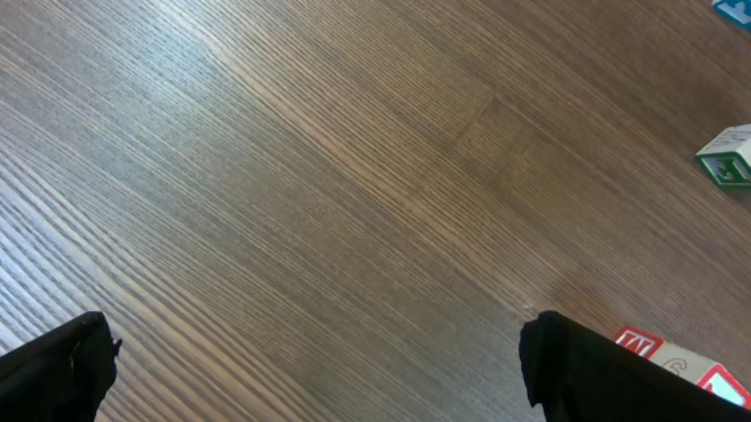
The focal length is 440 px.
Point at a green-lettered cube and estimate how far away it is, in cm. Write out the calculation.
Pixel: (726, 154)
Edge pixels: (723, 131), (723, 187)
Apparent span = 187 − 131 = 56 px
Real span ≈ 3.7 cm
Depth = focal length × real span / apparent span = 440 × 3.7 / 56 = 29.1 cm
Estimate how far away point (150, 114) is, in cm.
26.8
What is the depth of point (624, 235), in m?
0.288
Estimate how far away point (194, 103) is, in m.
0.270
